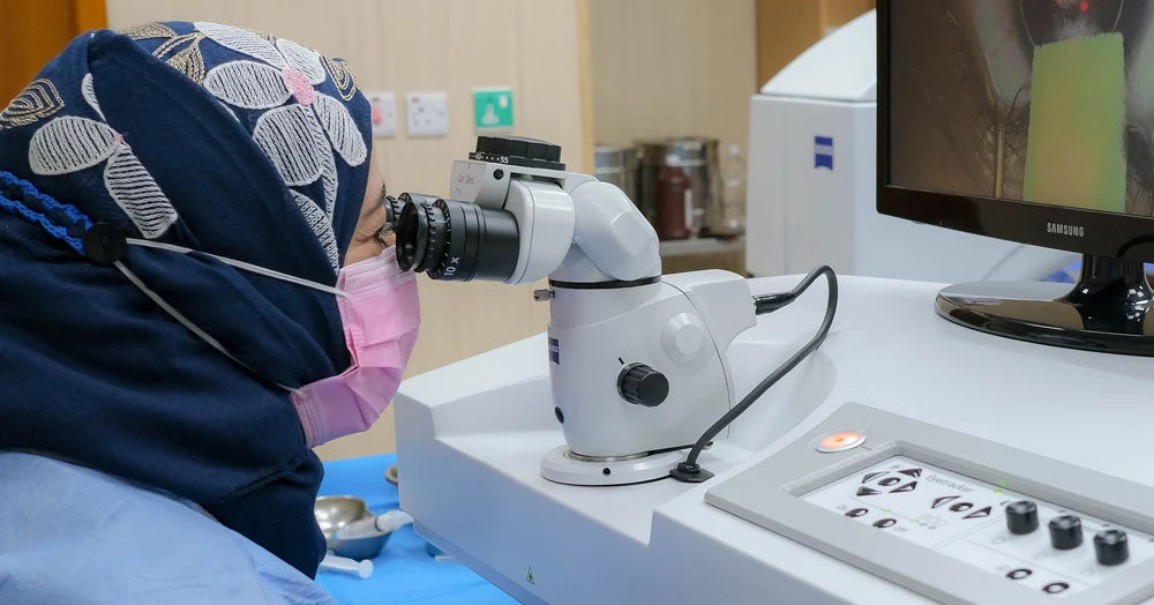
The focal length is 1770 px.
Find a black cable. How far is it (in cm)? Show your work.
Location: (769, 381)
Edge pixels: (683, 480), (833, 273)
Span in the image = sqrt((833 - 683)^2 + (480 - 273)^2) = 256 px
Physical span: about 18.2 cm
Distance = focal length * physical span / span in the image = 1770 * 18.2 / 256 = 125.8 cm
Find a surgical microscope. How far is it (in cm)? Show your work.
Location: (600, 310)
Edge pixels: (455, 171), (725, 427)
Span in the image = sqrt((725 - 455)^2 + (427 - 171)^2) = 372 px
Physical span: about 25.4 cm
Distance = focal length * physical span / span in the image = 1770 * 25.4 / 372 = 120.9 cm
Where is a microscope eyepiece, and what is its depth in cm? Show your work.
Location: (456, 239)
Edge pixels: (397, 228), (519, 253)
Span in the image = sqrt((519 - 397)^2 + (253 - 228)^2) = 125 px
Physical span: about 8.1 cm
Distance = focal length * physical span / span in the image = 1770 * 8.1 / 125 = 114.7 cm
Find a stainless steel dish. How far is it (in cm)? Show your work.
Location: (342, 517)
Edge pixels: (320, 498), (375, 555)
Span in the image = sqrt((375 - 320)^2 + (555 - 498)^2) = 79 px
Physical span: about 6.8 cm
Distance = focal length * physical span / span in the image = 1770 * 6.8 / 79 = 152.4 cm
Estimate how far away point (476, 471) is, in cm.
127.3
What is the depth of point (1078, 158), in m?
1.258
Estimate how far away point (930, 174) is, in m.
1.413
